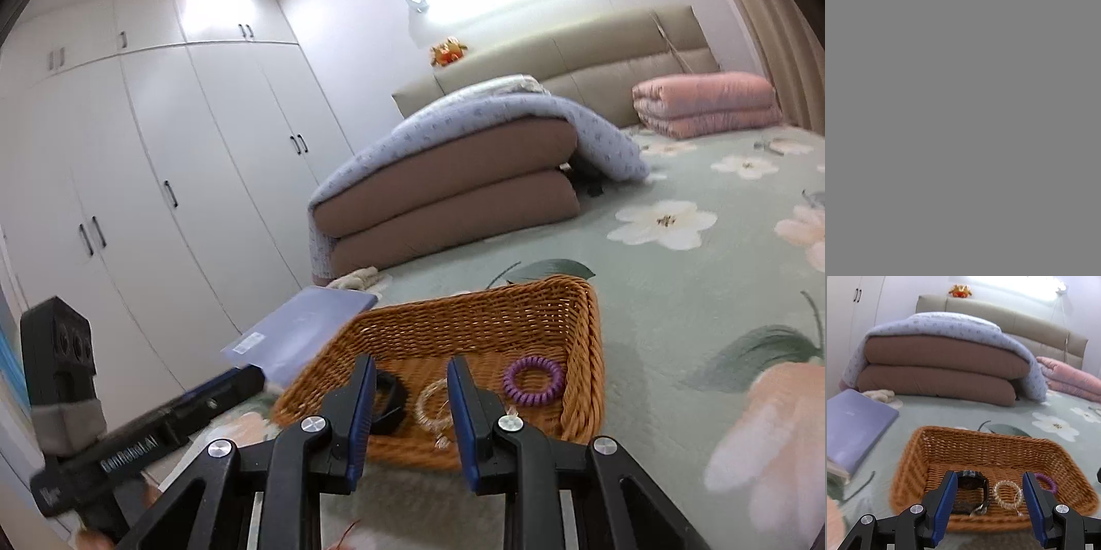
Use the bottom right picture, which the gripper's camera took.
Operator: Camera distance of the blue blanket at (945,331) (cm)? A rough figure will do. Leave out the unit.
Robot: 56
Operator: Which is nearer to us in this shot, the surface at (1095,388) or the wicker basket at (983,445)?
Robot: wicker basket at (983,445)
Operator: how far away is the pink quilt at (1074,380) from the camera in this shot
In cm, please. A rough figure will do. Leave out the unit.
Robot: 115
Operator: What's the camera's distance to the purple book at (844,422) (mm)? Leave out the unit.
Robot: 322
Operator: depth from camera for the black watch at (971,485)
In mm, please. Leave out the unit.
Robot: 226
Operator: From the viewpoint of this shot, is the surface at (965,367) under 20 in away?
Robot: no
